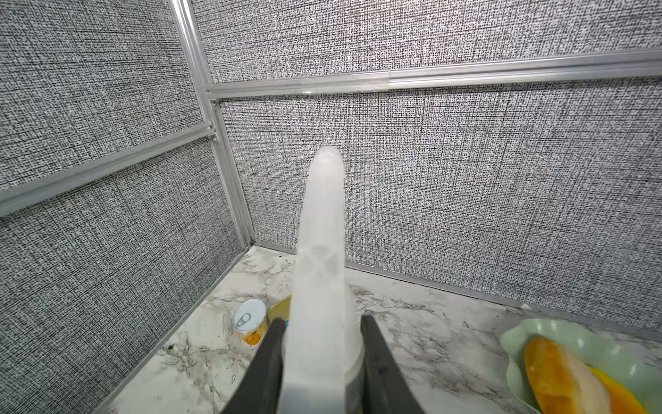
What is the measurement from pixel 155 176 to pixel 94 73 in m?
0.20

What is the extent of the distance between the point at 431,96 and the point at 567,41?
18.3 centimetres

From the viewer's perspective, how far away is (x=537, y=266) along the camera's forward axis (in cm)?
51.9

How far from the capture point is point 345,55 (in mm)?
454

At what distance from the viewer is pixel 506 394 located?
0.42m

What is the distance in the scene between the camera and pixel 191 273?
64.5cm

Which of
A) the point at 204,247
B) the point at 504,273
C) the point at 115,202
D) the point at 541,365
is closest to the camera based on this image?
the point at 541,365

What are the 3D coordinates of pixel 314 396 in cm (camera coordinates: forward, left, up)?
(6.1, 0.4, -4.6)

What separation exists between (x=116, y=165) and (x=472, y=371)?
0.78 m

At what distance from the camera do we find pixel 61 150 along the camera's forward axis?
37.5 cm

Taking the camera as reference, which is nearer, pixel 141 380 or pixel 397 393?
pixel 397 393

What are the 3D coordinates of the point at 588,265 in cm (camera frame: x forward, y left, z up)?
(48.3, -50.9, -10.7)

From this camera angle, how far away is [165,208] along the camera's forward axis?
55.6 centimetres

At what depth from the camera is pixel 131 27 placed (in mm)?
441

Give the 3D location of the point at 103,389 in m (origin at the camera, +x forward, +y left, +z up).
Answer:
(0.477, 0.477, -0.357)

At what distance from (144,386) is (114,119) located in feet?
1.63

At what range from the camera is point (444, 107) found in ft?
1.45

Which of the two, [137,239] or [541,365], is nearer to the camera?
[541,365]

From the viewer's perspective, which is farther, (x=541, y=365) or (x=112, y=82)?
(x=112, y=82)

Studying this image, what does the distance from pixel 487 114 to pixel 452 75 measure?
0.09 m

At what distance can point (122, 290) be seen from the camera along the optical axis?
492mm

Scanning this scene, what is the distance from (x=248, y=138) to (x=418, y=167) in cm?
45.5

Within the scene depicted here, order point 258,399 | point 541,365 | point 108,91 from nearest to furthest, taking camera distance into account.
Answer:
point 258,399 < point 541,365 < point 108,91
